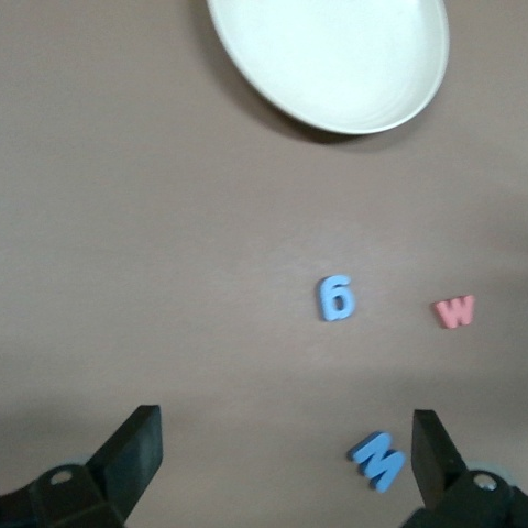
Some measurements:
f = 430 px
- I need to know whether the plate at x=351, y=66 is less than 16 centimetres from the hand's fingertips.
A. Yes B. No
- B
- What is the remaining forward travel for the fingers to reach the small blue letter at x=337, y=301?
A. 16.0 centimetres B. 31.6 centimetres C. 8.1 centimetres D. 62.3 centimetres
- A
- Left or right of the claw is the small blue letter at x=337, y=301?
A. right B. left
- A
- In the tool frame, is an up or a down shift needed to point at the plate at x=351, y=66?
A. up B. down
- A
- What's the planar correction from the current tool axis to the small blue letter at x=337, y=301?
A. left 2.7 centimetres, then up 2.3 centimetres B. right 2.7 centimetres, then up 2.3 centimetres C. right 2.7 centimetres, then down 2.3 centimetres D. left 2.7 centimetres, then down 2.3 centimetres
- B
